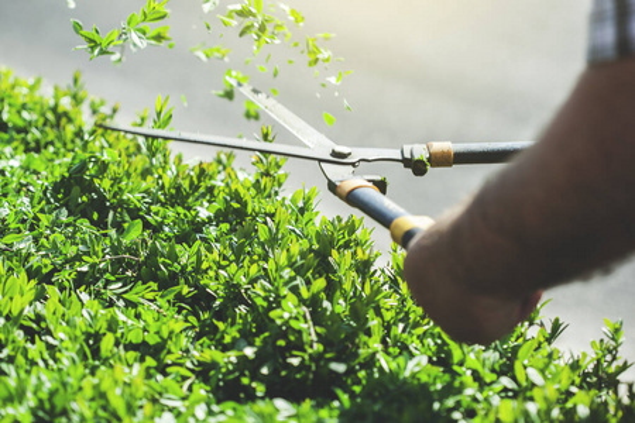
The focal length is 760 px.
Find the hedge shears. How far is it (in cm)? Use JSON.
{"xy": [350, 161], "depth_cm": 73.0}
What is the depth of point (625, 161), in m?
0.436
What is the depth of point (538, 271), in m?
0.479
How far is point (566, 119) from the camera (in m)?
0.445
